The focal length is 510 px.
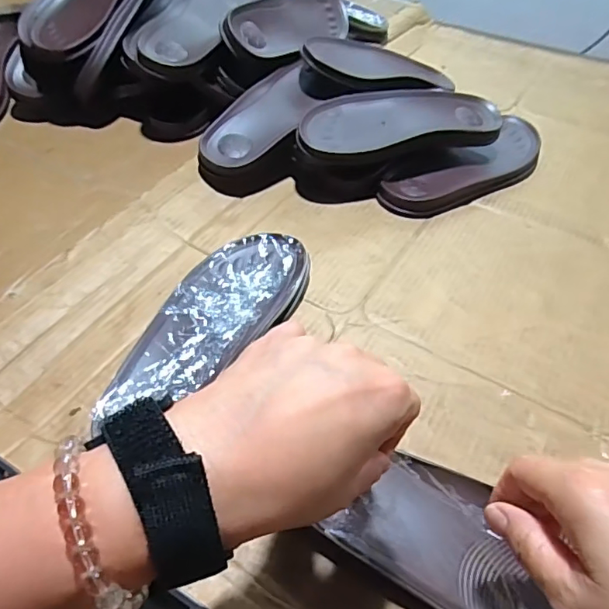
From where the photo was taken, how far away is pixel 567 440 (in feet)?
1.28

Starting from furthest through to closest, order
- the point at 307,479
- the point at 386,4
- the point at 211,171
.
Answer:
the point at 386,4
the point at 211,171
the point at 307,479

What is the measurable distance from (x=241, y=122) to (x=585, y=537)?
52.3 centimetres

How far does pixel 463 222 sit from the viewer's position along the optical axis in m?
0.58

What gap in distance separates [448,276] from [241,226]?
0.22m

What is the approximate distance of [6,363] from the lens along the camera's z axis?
0.40 metres

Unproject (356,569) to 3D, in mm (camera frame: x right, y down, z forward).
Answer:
(33, 169, 319)

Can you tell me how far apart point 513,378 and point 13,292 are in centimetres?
43.3

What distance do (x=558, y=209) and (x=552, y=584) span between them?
49.2cm

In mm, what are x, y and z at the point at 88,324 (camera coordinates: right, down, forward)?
(-189, 18, 440)

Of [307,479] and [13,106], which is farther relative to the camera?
[13,106]

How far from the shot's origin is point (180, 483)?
15.7 cm

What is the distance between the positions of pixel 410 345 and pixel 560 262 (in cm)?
21.3

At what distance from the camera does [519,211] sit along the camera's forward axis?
1.956 ft

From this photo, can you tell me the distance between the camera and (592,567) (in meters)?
0.20

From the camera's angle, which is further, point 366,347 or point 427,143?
point 427,143

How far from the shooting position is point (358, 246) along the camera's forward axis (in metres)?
0.53

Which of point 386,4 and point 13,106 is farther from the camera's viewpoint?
point 386,4

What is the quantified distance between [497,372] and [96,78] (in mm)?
551

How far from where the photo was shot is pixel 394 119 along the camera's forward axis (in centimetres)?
61.0

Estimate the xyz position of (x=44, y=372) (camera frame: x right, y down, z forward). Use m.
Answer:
(-0.212, 0.056, 0.408)

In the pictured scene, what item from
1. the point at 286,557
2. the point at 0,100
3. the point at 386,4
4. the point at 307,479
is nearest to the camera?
the point at 307,479

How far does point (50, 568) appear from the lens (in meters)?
0.15
